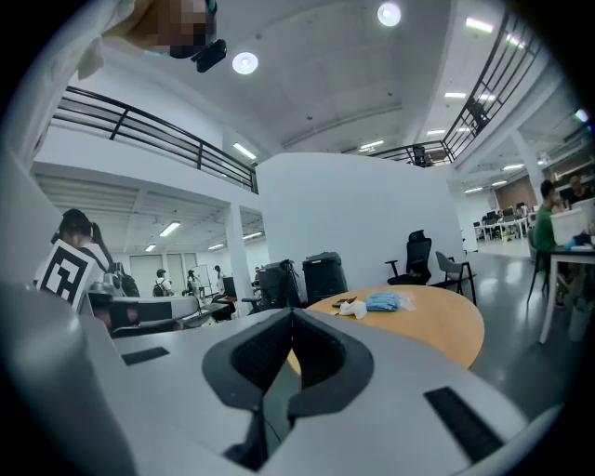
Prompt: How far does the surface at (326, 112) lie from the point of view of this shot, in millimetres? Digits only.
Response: 4196

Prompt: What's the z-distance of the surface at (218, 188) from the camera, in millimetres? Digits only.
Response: 2221

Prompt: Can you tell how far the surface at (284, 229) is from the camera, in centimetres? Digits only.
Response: 292.3

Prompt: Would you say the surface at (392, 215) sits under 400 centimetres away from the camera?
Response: Yes.

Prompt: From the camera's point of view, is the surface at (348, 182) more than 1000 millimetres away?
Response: Yes.

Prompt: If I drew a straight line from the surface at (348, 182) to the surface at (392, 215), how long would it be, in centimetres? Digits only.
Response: 100.1

